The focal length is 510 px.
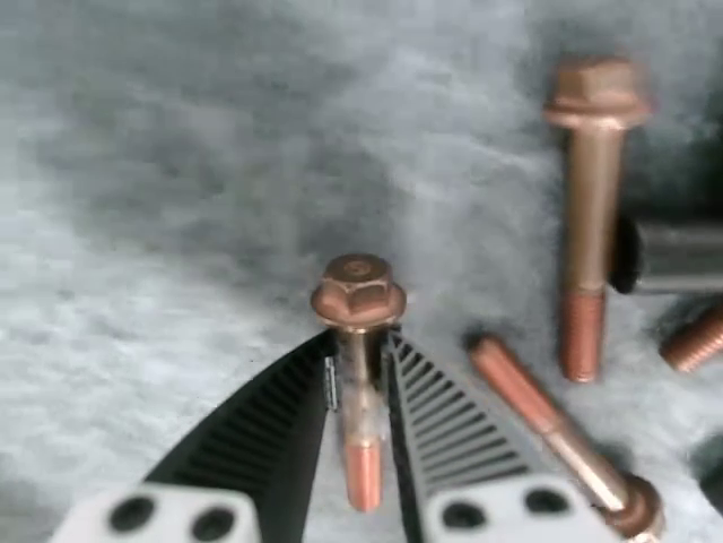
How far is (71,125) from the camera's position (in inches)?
4.40

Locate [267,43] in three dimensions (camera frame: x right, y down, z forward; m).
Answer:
(-0.019, -0.046, 0.104)

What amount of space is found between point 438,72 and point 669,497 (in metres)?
0.137

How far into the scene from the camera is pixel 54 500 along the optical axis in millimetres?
153

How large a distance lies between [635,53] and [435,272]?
0.061 meters

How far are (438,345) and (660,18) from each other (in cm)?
8.5

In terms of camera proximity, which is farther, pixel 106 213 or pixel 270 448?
pixel 106 213

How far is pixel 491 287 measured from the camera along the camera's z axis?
12.5 centimetres

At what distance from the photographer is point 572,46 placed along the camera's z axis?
10.3 centimetres

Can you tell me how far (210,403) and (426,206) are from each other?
0.079 metres

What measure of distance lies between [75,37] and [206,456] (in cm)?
8.8

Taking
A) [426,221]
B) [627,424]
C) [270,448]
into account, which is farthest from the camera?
[627,424]

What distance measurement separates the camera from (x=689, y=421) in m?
0.138

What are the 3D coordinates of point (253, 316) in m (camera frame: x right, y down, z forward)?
(-0.027, 0.011, 0.129)

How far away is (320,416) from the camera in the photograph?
0.117 metres

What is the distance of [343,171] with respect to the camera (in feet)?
0.375

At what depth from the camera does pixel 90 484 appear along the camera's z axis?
150 mm

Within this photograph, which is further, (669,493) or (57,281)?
(669,493)

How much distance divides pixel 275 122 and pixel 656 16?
8.0 cm

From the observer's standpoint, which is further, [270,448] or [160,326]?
[160,326]

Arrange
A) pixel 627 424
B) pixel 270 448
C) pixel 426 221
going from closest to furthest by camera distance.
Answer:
pixel 270 448 → pixel 426 221 → pixel 627 424

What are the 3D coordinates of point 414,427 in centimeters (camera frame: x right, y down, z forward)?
(1.0, 2.9, 9.4)

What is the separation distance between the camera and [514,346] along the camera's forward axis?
131 millimetres
